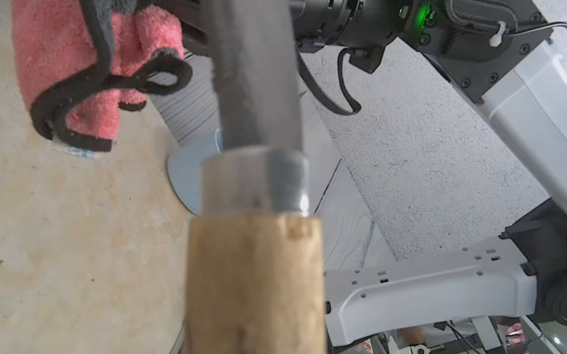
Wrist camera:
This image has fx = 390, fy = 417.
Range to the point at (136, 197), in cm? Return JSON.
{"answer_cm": 45.7}
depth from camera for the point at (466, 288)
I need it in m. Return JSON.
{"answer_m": 0.405}
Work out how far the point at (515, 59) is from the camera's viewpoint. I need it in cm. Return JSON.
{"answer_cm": 28.4}
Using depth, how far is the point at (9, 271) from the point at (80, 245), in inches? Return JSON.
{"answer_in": 3.1}
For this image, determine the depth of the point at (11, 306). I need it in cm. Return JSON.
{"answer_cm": 25.8}
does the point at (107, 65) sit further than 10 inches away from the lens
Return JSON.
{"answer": false}
